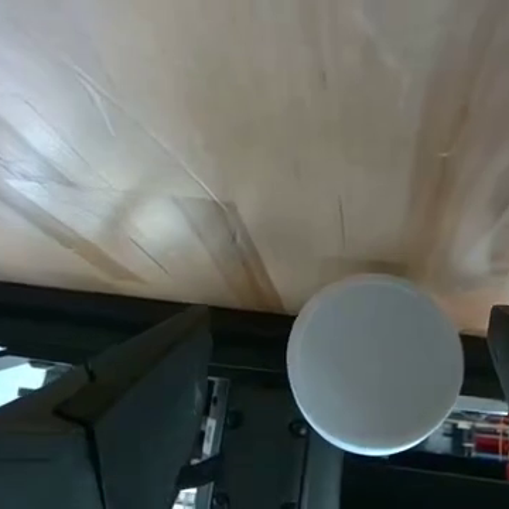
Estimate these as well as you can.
Q1. fingers to the white cap at pixel (375, 348) how far
A1. 0.5 inches

